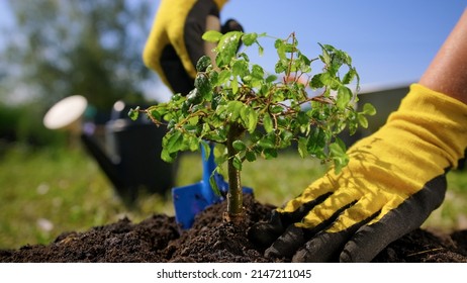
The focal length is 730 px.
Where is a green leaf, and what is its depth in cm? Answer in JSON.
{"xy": [227, 48], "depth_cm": 66.3}
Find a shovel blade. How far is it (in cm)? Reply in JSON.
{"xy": [188, 203], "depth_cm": 94.2}
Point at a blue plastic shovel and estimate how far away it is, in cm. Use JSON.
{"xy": [199, 193], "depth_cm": 96.5}
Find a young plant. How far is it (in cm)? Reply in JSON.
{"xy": [263, 108], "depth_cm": 69.8}
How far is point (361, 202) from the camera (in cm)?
76.3
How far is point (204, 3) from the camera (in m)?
0.948
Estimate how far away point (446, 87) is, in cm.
83.9
